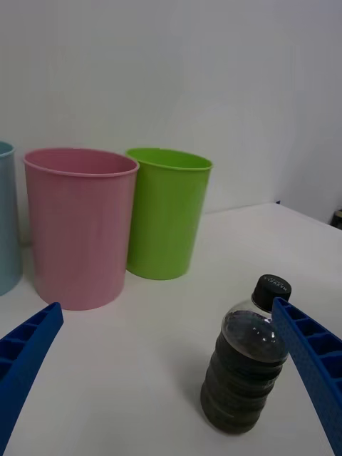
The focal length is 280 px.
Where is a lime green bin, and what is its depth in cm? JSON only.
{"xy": [167, 212], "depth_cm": 47.8}
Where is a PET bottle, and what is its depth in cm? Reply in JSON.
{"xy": [246, 356], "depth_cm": 25.5}
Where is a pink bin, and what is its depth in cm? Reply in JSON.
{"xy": [80, 226], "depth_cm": 37.3}
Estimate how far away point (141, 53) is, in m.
0.564
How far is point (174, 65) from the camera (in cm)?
61.4
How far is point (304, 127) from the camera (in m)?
0.995
